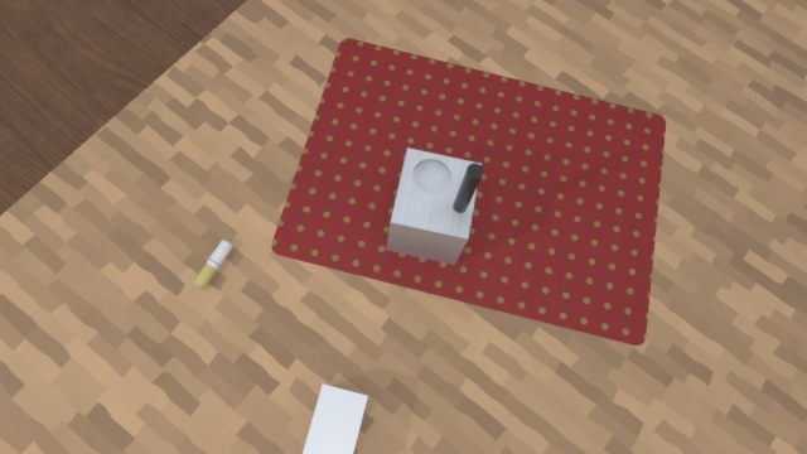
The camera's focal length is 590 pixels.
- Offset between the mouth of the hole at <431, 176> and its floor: 0.6 centimeters
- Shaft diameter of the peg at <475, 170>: 1.2 centimeters
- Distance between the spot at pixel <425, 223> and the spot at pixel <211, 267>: 18.7 centimeters
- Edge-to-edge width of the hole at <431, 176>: 3.1 centimeters
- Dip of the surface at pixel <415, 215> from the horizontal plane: 0 deg
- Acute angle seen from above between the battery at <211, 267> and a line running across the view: 62 deg
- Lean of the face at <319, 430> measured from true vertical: 90 deg
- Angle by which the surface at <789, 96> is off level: 0 deg
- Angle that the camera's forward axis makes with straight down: 20 deg
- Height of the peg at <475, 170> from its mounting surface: 6.5 centimeters
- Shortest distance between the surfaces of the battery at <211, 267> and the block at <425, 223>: 13.3 centimeters
